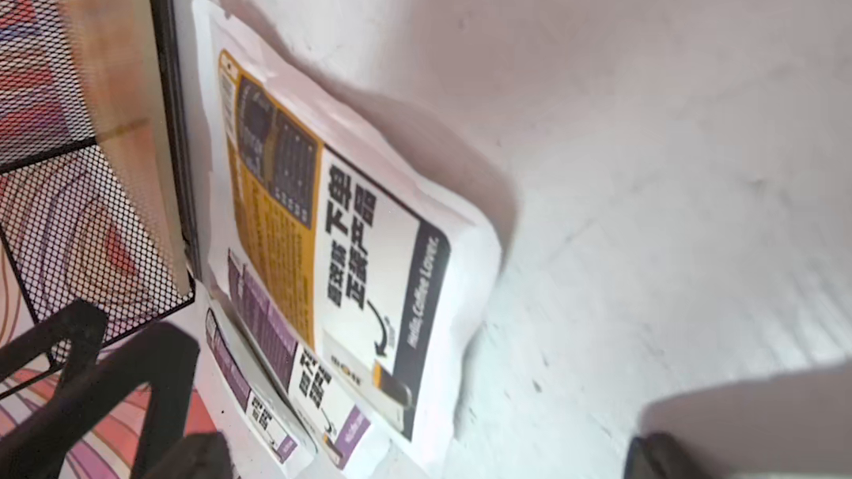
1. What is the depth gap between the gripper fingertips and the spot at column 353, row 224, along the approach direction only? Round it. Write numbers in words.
Two inches
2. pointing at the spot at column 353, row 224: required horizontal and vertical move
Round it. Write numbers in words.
One inch to the left, zero inches up
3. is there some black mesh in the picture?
yes, there's black mesh on the left side.
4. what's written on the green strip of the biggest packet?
the strip is actually dark grey, not green, and it says "hello, coffee lover."
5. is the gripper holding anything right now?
no, it doesn't look like the gripper is holding anything.
